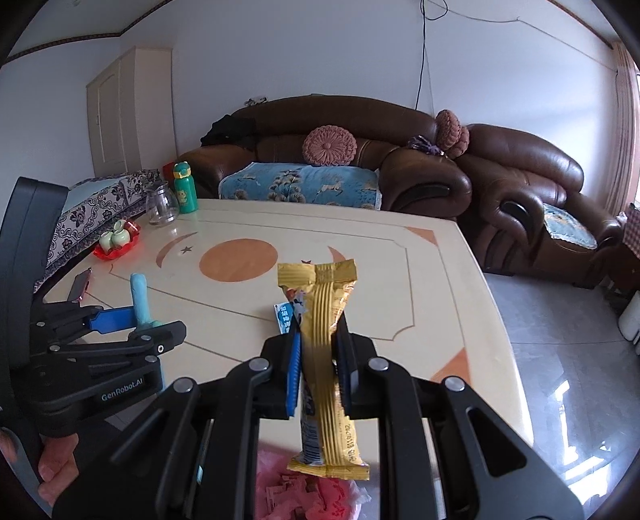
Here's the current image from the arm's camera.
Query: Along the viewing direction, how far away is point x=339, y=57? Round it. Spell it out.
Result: One hundred fifty centimetres.
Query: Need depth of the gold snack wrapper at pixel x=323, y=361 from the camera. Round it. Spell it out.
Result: Nine centimetres.
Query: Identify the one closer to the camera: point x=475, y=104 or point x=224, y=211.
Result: Point x=224, y=211.
